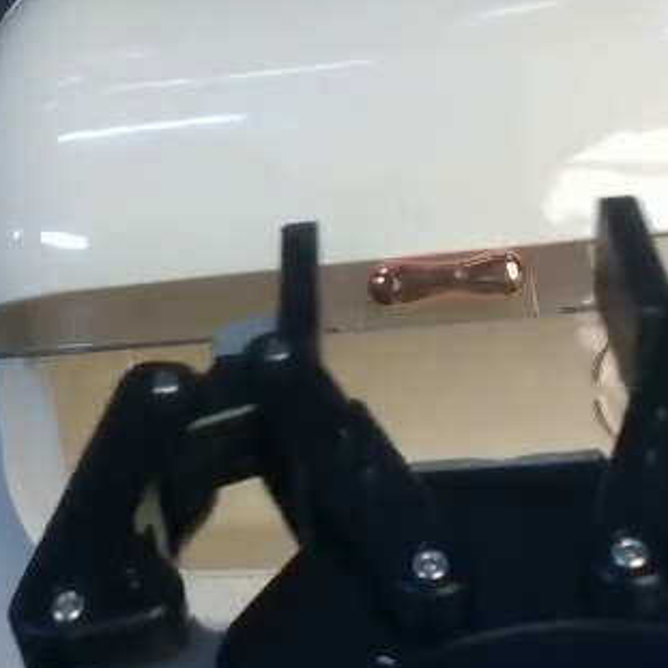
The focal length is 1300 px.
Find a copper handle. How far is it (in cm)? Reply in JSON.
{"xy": [447, 278], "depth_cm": 37.2}
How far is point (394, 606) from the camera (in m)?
0.137
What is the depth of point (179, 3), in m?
0.400
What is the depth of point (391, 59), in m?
0.379
